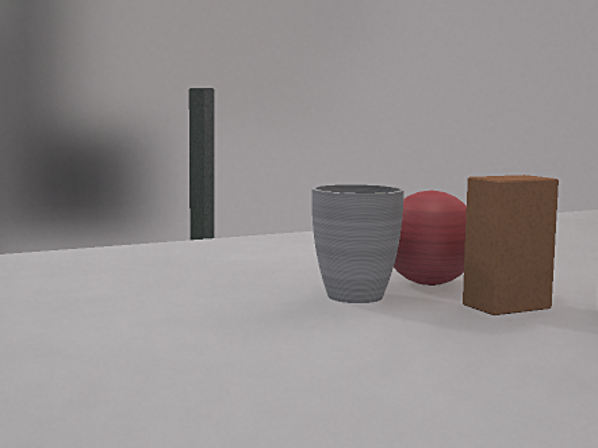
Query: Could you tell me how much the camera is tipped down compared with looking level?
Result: ~8°.
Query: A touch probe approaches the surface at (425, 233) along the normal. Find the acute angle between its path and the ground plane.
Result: ~14°.
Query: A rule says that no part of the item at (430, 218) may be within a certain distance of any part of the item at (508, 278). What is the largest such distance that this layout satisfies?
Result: ~2.3 cm.
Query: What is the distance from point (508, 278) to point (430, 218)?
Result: ~6.3 cm.
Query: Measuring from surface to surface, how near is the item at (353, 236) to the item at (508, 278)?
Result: ~3.4 cm.
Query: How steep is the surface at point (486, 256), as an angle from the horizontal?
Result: ~90°.
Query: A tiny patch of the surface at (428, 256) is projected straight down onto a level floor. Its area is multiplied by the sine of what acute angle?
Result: ~14°.
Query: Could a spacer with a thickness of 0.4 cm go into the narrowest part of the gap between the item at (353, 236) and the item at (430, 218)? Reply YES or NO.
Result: YES.
